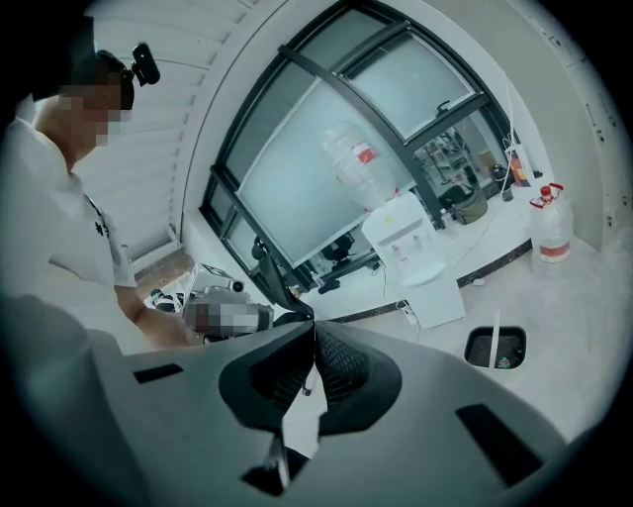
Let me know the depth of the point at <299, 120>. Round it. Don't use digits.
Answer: Four feet.
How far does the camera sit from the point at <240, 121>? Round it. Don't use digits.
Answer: Four feet.
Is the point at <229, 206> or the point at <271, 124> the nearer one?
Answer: The point at <271, 124>.
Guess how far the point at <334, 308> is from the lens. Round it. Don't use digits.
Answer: Five feet.
